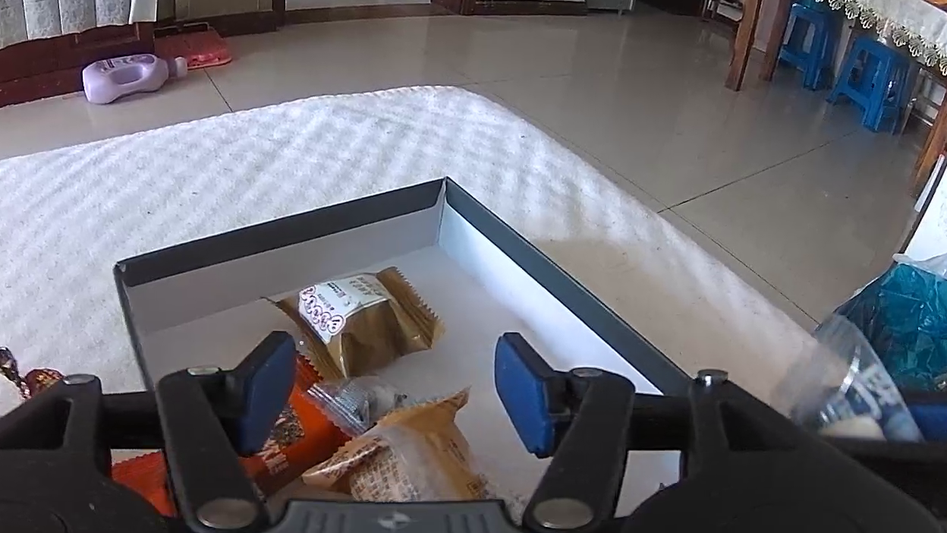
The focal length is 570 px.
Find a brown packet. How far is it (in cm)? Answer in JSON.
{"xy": [357, 323], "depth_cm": 21.9}
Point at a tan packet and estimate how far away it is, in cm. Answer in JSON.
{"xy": [416, 453], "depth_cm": 15.4}
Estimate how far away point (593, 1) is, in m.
3.186
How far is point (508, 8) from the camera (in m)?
2.839
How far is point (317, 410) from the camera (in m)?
0.190
